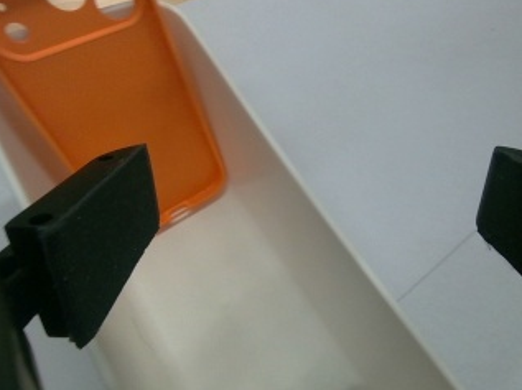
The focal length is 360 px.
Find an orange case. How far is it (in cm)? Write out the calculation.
Location: (84, 65)
Edges: (38, 126), (165, 33)
Size in the image = √((165 - 38)² + (126 - 33)²) = 157 px
Physical size ≈ 7.4 cm
Distance = focal length · physical size / size in the image = 360 · 7.4 / 157 = 17.0 cm
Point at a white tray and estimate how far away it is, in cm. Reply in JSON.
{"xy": [254, 310], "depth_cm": 21.1}
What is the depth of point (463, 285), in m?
0.242
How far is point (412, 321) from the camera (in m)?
0.226
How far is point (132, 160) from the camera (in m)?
0.083
